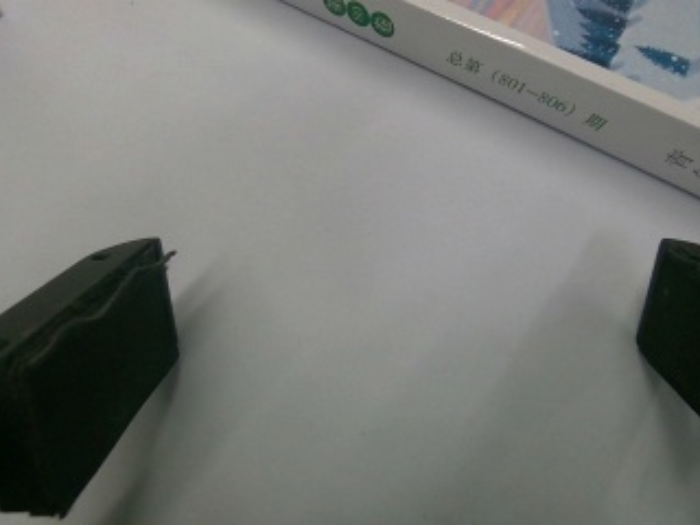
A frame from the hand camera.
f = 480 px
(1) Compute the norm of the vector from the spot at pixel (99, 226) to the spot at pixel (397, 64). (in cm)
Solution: about 8.1 centimeters
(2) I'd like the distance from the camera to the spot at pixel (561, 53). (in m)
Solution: about 0.098 meters
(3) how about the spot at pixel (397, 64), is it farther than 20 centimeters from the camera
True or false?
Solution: false
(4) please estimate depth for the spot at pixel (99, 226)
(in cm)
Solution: about 10.8 centimeters
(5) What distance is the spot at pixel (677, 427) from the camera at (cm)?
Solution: about 8.3 centimeters
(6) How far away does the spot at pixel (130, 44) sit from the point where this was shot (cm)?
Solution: about 12.8 centimeters
